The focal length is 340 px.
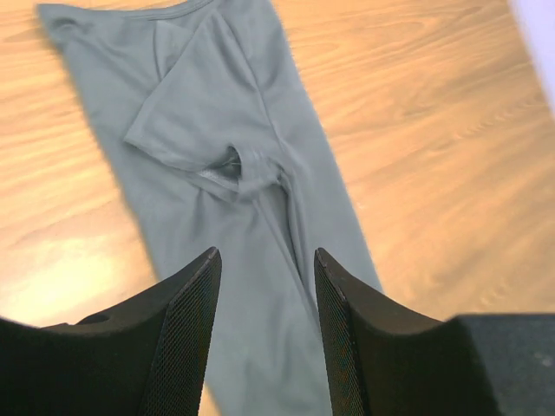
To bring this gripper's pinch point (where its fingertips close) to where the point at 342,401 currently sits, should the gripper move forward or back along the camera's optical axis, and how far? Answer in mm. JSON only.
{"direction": "back", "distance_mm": 66}

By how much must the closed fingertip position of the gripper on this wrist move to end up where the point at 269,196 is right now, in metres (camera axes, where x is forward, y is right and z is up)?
(0.198, -0.004, 0.035)

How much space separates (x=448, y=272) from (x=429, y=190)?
0.106 metres

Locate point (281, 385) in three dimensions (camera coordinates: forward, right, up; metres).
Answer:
(0.329, 0.002, -0.169)

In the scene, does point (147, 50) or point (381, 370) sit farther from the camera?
point (147, 50)

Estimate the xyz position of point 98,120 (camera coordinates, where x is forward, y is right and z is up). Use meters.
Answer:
(0.295, -0.159, 0.080)

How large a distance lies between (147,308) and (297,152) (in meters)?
0.300

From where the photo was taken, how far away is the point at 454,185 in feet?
1.458

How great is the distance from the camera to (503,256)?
46.4 cm

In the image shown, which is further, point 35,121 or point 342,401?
point 35,121

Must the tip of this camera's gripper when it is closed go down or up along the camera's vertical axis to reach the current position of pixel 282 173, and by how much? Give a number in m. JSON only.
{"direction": "up", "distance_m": 0.059}

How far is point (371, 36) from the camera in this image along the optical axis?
0.420m

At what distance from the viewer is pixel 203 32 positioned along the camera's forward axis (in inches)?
13.35

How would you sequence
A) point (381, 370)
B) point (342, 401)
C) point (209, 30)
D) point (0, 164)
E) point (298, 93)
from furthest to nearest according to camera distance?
1. point (298, 93)
2. point (209, 30)
3. point (0, 164)
4. point (342, 401)
5. point (381, 370)

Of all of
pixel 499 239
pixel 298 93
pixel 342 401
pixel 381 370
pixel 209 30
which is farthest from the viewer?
pixel 499 239

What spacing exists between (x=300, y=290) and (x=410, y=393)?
1.001ft

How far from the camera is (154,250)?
30.1 cm

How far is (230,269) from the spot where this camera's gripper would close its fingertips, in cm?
18.3

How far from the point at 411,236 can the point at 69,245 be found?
14.06 inches

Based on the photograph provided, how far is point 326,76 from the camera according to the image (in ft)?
1.275

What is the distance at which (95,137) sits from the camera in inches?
11.55

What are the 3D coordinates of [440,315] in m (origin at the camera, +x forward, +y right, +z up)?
(0.412, 0.196, -0.127)

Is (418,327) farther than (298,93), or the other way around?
(298,93)

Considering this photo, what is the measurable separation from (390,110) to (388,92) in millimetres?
23

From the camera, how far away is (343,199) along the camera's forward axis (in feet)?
1.243

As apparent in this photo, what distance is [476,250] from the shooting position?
44.6cm

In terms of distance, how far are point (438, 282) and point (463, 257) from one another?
54 millimetres
